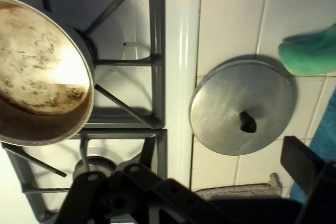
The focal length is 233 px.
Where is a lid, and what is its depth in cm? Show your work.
Location: (239, 98)
Endpoints: (215, 152), (267, 63)
Size in pixels = sqrt((267 - 215)**2 + (152 - 63)**2) = 103 px
Actual size ~ 15.6 cm
Depth = focal length * actual size / size in pixels = 233 * 15.6 / 103 = 35.3 cm
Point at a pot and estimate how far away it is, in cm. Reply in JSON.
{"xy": [28, 60], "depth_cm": 28.7}
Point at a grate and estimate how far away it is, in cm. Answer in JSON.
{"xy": [159, 92], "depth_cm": 35.1}
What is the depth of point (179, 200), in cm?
8.6
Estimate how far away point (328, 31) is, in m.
0.31
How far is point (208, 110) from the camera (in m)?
0.34
